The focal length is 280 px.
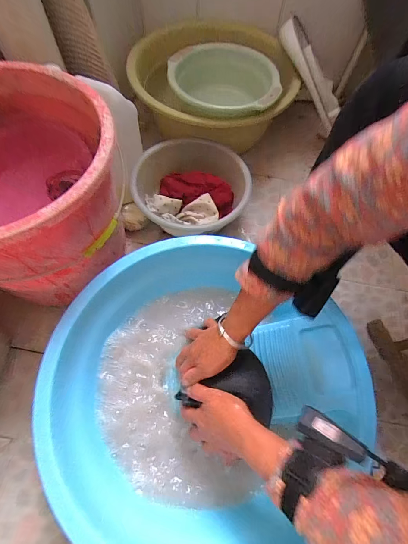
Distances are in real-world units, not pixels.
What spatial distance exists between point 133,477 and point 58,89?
650 millimetres

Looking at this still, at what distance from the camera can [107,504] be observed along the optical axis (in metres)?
0.377

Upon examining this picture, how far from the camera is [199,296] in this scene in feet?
1.930

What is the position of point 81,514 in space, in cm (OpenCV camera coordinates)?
(-15.4, 30.5, 34.9)

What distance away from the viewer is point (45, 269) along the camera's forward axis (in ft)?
1.454

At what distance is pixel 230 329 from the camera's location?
392 mm

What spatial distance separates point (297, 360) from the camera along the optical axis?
47.2 centimetres

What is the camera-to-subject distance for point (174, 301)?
0.581 meters

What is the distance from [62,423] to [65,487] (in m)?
0.088

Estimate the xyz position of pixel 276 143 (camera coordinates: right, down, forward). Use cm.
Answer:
(25.0, -44.3, 96.3)

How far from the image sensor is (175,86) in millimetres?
642

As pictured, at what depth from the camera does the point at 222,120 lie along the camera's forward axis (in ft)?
2.139

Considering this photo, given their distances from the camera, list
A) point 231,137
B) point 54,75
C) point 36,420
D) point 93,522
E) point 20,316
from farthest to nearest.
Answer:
point 231,137 → point 20,316 → point 54,75 → point 36,420 → point 93,522

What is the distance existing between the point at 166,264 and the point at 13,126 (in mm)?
393

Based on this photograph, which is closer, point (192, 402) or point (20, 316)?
point (192, 402)

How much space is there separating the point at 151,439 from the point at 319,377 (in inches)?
11.76

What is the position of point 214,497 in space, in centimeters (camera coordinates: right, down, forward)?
(1.6, 35.0, 43.2)

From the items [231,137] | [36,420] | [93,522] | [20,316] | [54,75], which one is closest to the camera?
[93,522]

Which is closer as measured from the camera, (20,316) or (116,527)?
(116,527)

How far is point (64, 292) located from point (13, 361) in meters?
0.190

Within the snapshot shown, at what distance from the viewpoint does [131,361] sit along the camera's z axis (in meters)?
0.517

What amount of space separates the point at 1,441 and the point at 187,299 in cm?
43.3

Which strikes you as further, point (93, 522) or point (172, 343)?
point (172, 343)
